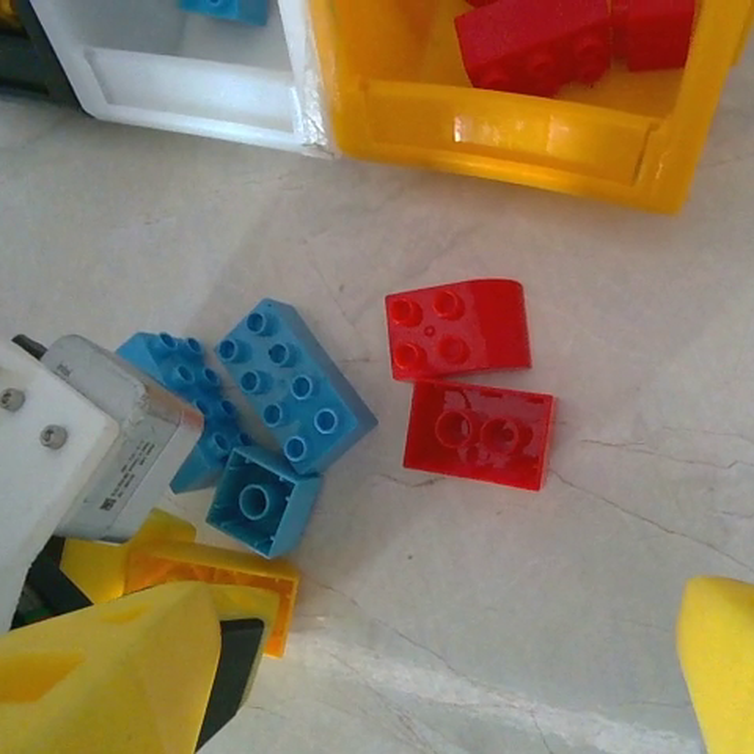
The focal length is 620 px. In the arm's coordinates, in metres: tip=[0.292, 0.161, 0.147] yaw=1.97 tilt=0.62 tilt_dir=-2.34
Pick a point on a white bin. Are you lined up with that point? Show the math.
White bin: pixel (193, 93)
Going straight down, the gripper lands at: (546, 513)
Gap right in the picture ≈ -0.121 m
Gap up in the picture ≈ 0.158 m
Picture right, in the arm's axes = (cos(yaw), sin(yaw)) = (cos(1.97), sin(1.97)) = (-0.389, 0.921)
Picture up, in the arm's axes = (-sin(yaw), cos(yaw)) = (-0.921, -0.389)
Move = gap right × picture right + gap up × picture up = -0.121 × (-0.389, 0.921) + 0.158 × (-0.921, -0.389) = (-0.098, -0.173) m
Goal = tip + move = (0.292, 0.161) + (-0.098, -0.173) = (0.194, -0.012) m
Length of the move = √((-0.098)² + (-0.173)²) = 0.199 m
Lined up (within 0.02 m)? 0.199 ≥ 0.02, so no
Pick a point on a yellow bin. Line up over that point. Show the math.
Yellow bin: pixel (506, 140)
Going straight down, the gripper lands at: (546, 513)
Gap right in the picture ≈ -0.004 m
Gap up in the picture ≈ 0.121 m
Picture right, in the arm's axes = (cos(yaw), sin(yaw)) = (cos(1.97), sin(1.97)) = (-0.389, 0.921)
Picture up, in the arm's axes = (-sin(yaw), cos(yaw)) = (-0.921, -0.389)
Move = gap right × picture right + gap up × picture up = -0.004 × (-0.389, 0.921) + 0.121 × (-0.921, -0.389) = (-0.110, -0.051) m
Goal = tip + move = (0.292, 0.161) + (-0.110, -0.051) = (0.182, 0.110) m
Length of the move = √((-0.110)² + (-0.051)²) = 0.121 m
Lined up to begin with (within 0.02 m)? 0.121 ≥ 0.02, so no
